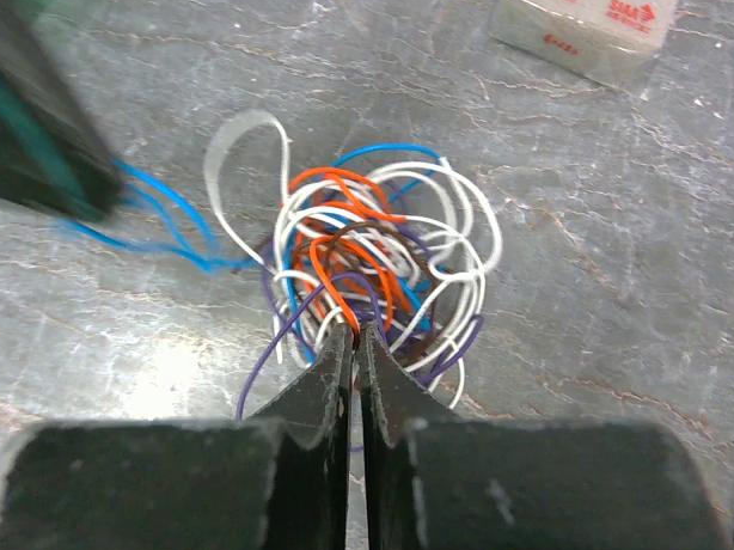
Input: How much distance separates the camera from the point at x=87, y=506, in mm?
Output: Around 30 millimetres
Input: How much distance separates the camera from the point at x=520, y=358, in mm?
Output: Around 193 millimetres
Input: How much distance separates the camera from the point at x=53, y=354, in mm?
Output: Around 186 millimetres
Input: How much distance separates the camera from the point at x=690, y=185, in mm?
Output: Around 210 millimetres
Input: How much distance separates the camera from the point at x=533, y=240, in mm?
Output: Around 202 millimetres
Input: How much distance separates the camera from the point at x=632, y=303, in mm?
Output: Around 199 millimetres
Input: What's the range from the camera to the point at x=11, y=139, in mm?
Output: Around 89 millimetres
